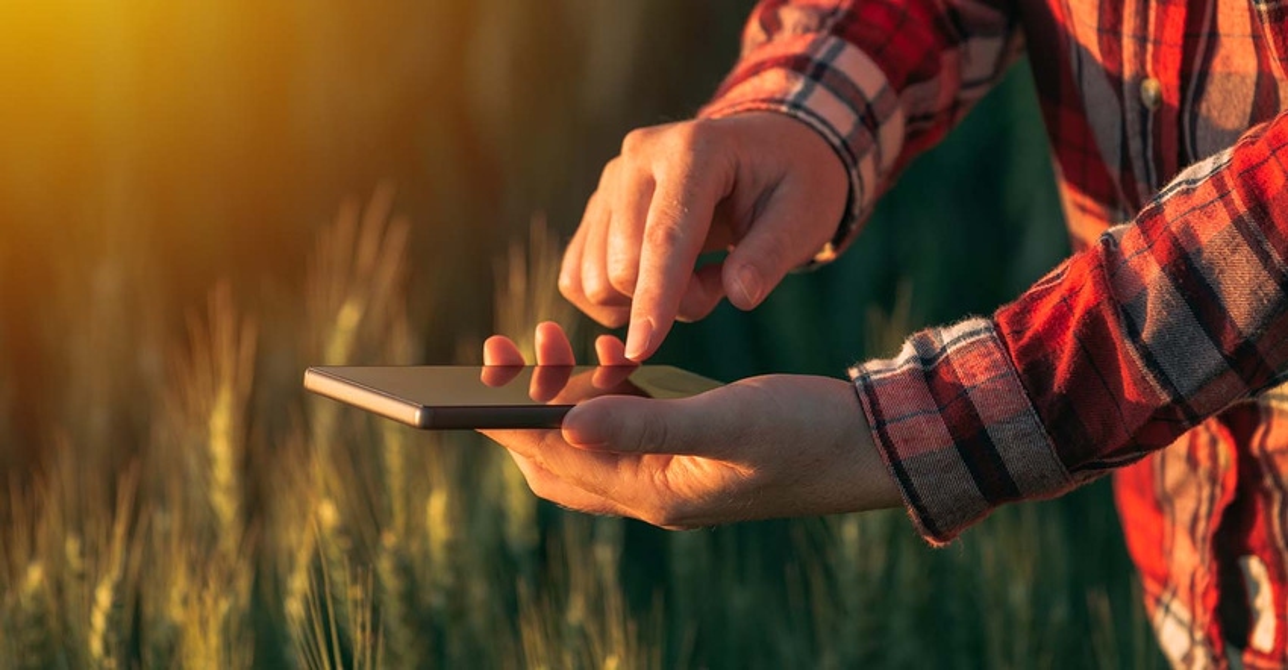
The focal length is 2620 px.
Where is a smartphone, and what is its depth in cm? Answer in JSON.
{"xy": [493, 390], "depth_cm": 97.9}
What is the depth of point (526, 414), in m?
0.923
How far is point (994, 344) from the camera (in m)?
0.929
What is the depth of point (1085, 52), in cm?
111.7
